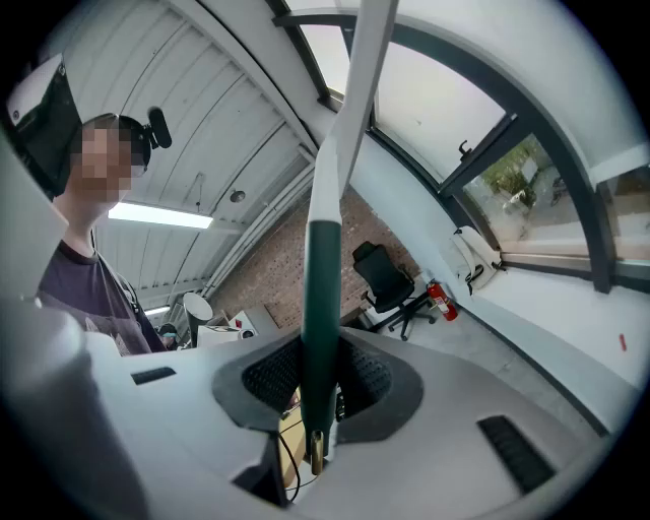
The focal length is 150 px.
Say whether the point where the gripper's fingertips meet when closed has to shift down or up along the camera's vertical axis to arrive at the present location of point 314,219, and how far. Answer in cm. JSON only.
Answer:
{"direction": "up", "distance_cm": 7.5}

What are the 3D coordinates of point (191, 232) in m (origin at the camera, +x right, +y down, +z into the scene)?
(-2.068, -0.362, 1.980)

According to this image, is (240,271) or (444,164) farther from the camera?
(240,271)

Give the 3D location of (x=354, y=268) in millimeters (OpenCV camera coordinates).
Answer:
(450, 190, 2114)

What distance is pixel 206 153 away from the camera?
4.142ft

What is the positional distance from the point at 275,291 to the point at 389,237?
2135 mm

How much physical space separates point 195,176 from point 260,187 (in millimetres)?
999

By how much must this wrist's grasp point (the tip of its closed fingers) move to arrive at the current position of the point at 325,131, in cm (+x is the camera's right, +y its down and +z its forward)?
(3.5, -126.9, 116.8)

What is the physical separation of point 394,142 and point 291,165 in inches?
66.08

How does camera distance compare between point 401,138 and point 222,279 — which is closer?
point 401,138

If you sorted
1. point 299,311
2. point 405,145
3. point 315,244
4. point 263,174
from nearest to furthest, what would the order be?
point 315,244
point 405,145
point 263,174
point 299,311

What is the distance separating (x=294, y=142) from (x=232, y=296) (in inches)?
125.46

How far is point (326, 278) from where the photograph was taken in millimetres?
90

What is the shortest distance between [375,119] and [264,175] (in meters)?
1.702

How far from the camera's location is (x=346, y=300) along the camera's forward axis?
7.610ft

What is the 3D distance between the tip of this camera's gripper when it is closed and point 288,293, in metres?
2.660

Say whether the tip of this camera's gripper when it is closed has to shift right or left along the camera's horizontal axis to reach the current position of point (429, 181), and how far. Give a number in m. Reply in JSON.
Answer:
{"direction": "right", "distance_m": 0.788}

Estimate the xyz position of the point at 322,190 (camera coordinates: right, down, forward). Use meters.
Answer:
(0.000, -0.044, 0.101)

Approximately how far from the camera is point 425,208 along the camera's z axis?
3.372 feet

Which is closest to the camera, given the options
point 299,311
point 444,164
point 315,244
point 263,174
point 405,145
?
point 315,244

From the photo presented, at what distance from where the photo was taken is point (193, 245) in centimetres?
219.6

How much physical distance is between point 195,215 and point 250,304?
2.021 m

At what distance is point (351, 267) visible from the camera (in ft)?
7.514

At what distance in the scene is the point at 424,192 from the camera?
101.5 centimetres

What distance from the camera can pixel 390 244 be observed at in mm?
2122

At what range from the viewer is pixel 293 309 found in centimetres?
260.8
